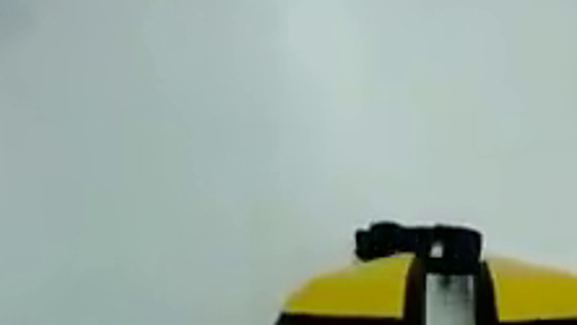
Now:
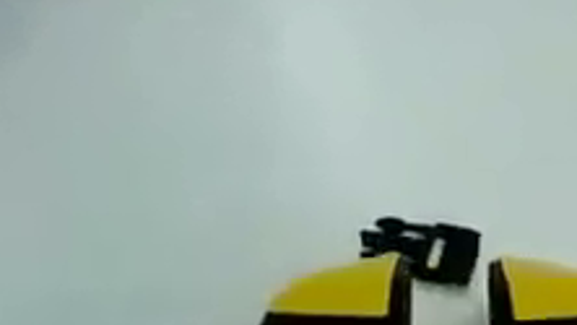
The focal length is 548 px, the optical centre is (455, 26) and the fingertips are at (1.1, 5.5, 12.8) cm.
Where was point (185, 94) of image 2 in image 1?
[198, 75]
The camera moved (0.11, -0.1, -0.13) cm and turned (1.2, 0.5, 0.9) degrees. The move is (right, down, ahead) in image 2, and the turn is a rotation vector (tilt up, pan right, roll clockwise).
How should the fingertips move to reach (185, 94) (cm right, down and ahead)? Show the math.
Same point in image 1: (198, 75)
Lens distortion: too large to triangulate
Depth ≈ 22.0 cm
Right of the camera ≈ -11.9 cm
Down from the camera ≈ 3.0 cm
Offset = (right, down, depth) - fingertips = (-11.9, 3.0, 22.0) - (1.1, 5.5, 12.8) = (-13.0, -2.5, 9.2) cm
Between the fingers? no
